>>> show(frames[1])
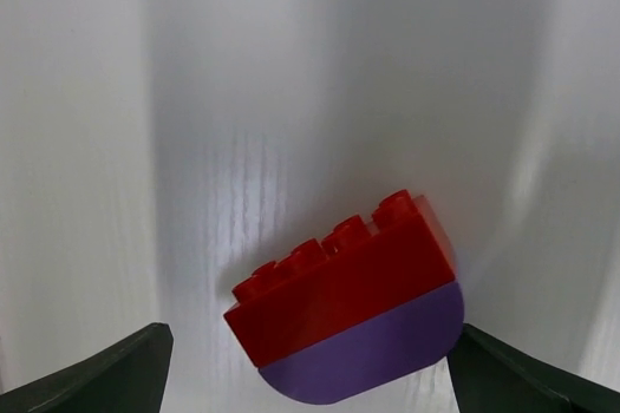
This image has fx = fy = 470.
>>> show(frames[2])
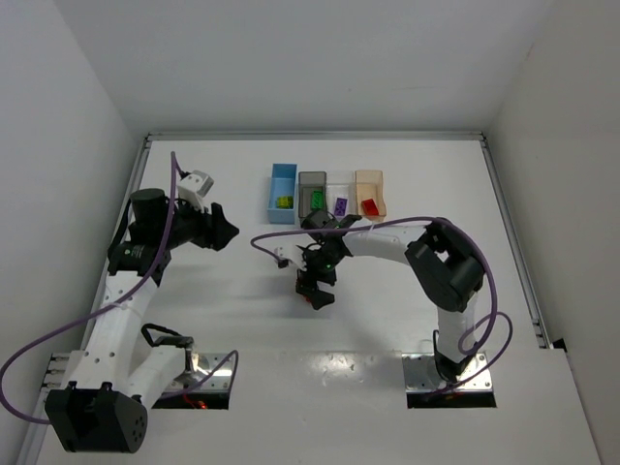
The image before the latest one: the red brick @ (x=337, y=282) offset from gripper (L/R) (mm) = 8 to the right
